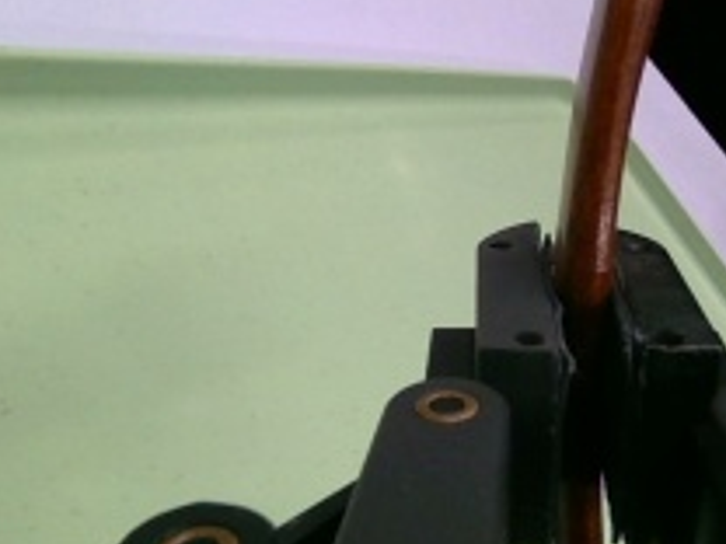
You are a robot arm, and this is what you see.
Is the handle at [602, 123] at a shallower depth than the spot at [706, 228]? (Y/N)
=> Y
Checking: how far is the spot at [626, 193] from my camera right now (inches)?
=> 14.4
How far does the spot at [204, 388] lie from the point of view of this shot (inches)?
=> 6.5
